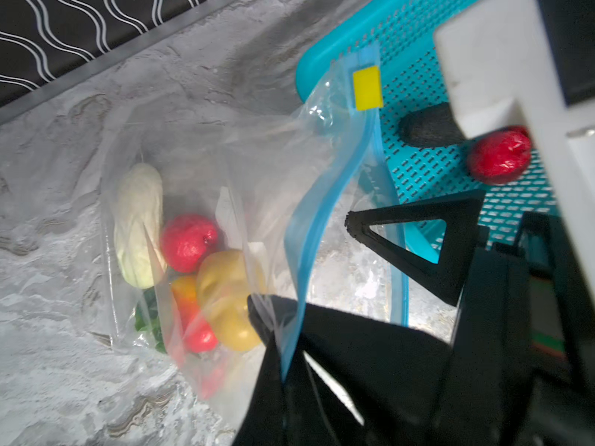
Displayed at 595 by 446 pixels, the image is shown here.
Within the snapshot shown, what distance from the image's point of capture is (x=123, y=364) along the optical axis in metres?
0.290

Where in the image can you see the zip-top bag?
[245,155]

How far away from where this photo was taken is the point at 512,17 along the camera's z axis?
0.060m

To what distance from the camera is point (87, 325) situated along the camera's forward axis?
28.8cm

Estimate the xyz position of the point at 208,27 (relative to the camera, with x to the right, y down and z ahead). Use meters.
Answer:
(-0.121, -0.250, 0.322)

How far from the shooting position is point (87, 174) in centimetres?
29.7

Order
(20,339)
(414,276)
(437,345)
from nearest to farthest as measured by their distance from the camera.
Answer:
1. (437,345)
2. (414,276)
3. (20,339)

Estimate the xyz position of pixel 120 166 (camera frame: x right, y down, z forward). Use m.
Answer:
(-0.223, -0.066, 0.301)

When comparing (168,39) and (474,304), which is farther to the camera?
(168,39)

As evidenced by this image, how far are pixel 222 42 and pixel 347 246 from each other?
304 millimetres

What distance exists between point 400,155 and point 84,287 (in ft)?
1.386

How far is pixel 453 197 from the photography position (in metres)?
0.143

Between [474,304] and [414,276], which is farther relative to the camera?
[414,276]

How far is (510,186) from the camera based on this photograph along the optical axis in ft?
1.030

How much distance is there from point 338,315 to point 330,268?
9.48 inches

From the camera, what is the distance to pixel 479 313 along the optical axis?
0.231ft

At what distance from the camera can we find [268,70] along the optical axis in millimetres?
326

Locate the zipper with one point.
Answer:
[307, 231]

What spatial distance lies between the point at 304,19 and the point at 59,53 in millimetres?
326
